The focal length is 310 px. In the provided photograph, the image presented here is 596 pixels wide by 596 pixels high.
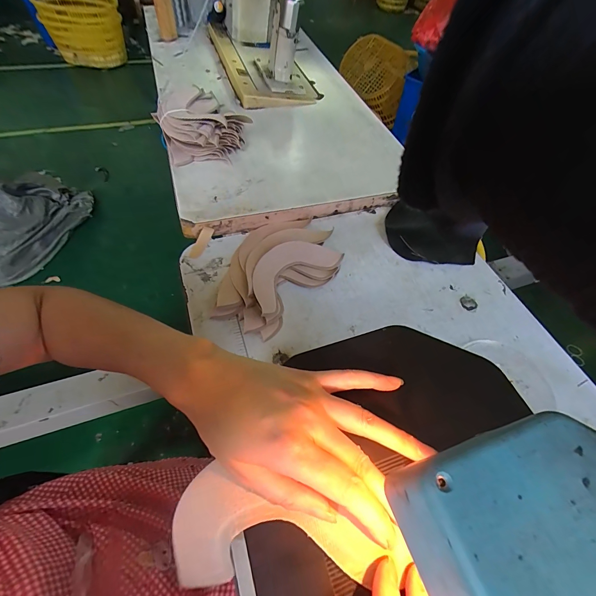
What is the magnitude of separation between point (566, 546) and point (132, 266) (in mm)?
1656

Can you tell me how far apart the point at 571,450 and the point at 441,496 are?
5.7cm

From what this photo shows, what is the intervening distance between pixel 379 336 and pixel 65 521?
0.455 metres

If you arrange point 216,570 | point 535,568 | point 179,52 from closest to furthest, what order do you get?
point 535,568 → point 216,570 → point 179,52

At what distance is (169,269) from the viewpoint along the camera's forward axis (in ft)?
4.885

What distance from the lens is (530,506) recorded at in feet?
0.352

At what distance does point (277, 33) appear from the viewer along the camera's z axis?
0.796 metres

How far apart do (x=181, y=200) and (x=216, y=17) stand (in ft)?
2.731

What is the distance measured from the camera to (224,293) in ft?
1.632

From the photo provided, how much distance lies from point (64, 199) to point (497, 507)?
2010 mm

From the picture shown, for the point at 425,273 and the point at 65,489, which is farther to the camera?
the point at 425,273

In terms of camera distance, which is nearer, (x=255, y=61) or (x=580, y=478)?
(x=580, y=478)

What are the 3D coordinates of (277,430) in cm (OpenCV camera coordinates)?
(-1.2, 7.9, 18.4)

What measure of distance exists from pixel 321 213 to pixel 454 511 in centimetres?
57.6

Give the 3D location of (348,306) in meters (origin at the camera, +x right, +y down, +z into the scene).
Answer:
(0.084, 0.013, 0.514)

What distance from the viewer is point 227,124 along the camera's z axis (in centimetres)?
63.4

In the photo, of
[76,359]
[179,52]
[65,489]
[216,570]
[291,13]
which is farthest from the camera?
[179,52]

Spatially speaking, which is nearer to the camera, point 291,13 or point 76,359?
point 76,359

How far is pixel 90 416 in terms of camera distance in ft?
2.976

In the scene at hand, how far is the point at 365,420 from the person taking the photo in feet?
0.688

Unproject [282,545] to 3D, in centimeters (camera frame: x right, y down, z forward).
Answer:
(-0.9, 15.2, 19.2)

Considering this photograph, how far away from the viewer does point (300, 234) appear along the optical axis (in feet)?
1.867

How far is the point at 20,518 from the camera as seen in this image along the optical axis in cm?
36.9
